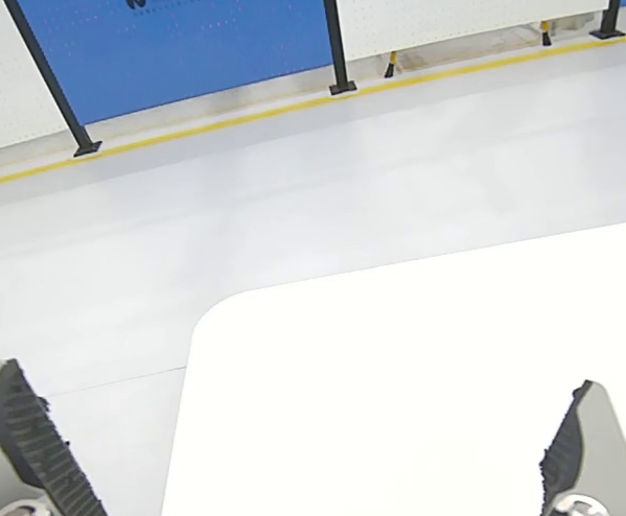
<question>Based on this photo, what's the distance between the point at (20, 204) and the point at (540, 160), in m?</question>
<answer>2.32 meters</answer>
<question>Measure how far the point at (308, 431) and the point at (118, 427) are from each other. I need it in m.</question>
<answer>1.13 meters</answer>
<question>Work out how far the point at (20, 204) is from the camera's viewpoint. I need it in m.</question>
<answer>2.52 meters</answer>
